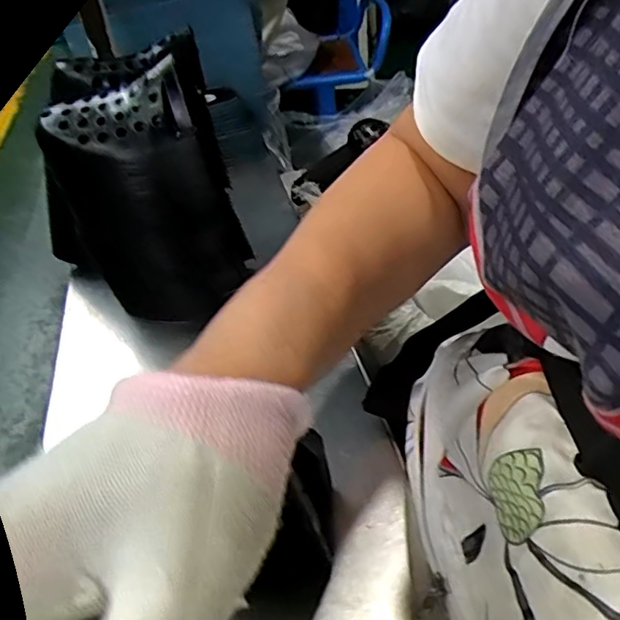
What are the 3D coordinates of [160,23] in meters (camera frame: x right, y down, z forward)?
(-0.160, -0.306, 0.607)

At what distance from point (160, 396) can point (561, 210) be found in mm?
120

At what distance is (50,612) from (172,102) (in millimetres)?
331

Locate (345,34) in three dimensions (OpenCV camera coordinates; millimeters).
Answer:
(102, -790, 1631)

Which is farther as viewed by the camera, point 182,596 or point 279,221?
point 279,221

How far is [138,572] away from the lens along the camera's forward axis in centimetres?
12.6

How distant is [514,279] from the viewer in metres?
0.177

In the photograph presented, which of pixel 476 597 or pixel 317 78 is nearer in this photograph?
pixel 476 597

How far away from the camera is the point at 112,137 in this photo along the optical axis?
0.392 metres

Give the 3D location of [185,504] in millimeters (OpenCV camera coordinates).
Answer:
(-30, 46, 135)

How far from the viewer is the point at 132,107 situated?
0.392 m

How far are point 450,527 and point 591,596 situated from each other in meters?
0.085

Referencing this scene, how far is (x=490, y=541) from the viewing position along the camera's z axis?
24.9cm

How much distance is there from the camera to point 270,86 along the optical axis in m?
1.274

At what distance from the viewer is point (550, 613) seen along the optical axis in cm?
20.7

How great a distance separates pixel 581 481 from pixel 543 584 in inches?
1.61

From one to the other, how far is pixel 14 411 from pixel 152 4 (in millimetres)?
414

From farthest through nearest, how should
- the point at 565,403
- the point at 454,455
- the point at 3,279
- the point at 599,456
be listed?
the point at 3,279, the point at 454,455, the point at 565,403, the point at 599,456

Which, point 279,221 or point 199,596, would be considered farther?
point 279,221

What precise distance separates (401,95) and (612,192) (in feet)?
4.350

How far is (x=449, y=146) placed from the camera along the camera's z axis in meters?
0.272

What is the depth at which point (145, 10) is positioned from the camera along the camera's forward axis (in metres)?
0.579

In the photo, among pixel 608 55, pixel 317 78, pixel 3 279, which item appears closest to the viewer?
pixel 608 55
